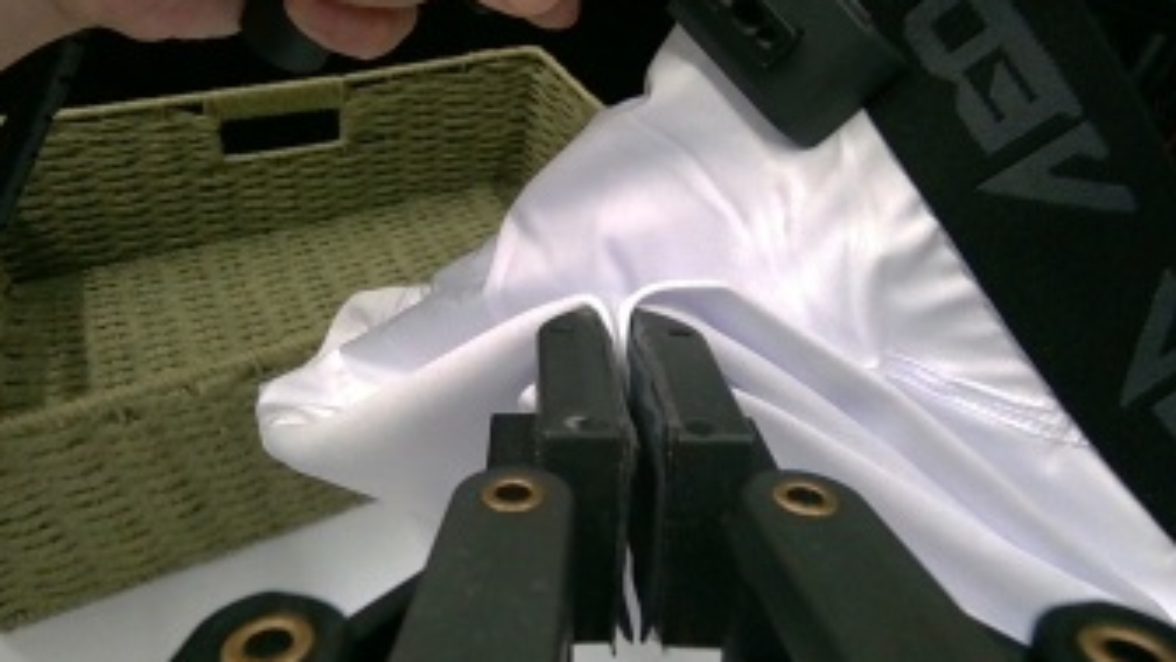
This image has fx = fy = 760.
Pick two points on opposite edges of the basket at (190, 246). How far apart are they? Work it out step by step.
Physical size ≈ 36.1 cm
Edges: (15, 625), (350, 75)
Apparent size = √((350 - 15)² + (625 - 75)²) = 644 px
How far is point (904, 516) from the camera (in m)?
0.110
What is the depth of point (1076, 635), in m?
0.056
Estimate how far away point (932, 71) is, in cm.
12.9
